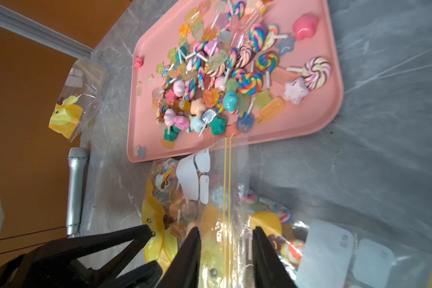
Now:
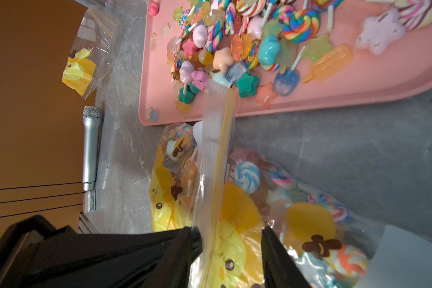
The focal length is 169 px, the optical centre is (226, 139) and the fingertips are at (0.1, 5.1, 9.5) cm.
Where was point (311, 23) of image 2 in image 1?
[256, 82]
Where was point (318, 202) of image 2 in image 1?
[272, 210]
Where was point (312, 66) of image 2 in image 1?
[260, 111]
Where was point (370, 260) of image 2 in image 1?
[304, 245]
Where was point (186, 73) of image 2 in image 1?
[169, 119]
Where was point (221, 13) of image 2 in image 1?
[194, 73]
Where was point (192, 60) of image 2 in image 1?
[174, 106]
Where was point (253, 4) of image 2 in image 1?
[216, 69]
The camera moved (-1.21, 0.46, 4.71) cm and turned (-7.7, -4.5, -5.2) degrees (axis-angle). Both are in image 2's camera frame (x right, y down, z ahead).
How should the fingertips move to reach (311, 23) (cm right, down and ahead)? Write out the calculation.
Same point in image 1: (256, 82)
Lens distortion: small, but non-square pixels can throw off triangulation
Depth by eye ≈ 13.8 cm
Right of the camera ≈ 7.0 cm
Down from the camera ≈ -8.8 cm
Offset = (right, down, depth) - fingertips = (7.0, -8.8, 13.8) - (0.1, 5.1, 9.5) = (6.9, -13.9, 4.3) cm
Between the fingers? no
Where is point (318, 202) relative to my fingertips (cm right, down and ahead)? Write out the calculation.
Same point in image 1: (272, 210)
Lens distortion: small
Corrected for the turn = (272, 210) rotated by (7.7, 4.5, 5.2) degrees = (279, 190)
Shift in x = 279 - 318 = -39 px
Pixels from centre = 279 - 226 = 53 px
Depth = (focal length * move right - pixels from centre * move ahead) / shift = (169 * (-1.21) - 53 * 4.71) / (-39) = (-204.49 - 249.63) / (-39) = -454.12 / (-39) = 11.6 cm
Right of the camera ≈ 6.3 cm
Down from the camera ≈ 4.0 cm
Offset = (right, down, depth) - fingertips = (6.3, 4.0, 11.6) - (0.1, 5.1, 9.5) = (6.2, -1.1, 2.1) cm
Between the fingers? no
